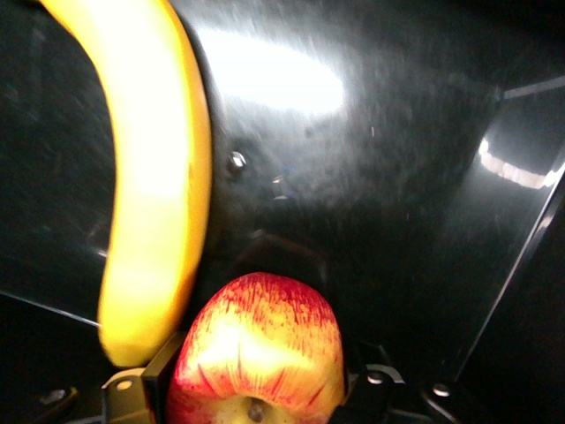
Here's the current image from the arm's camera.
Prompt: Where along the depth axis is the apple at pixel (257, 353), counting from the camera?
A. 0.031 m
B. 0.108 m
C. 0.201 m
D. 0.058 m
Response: B.

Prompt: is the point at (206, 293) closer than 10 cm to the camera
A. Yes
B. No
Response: B.

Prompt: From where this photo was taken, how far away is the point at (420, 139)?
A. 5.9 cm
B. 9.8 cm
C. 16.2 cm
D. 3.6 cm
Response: C.

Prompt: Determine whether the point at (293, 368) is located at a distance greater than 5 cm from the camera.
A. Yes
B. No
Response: A.

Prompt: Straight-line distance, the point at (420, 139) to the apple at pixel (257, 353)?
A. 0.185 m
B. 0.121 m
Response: B.

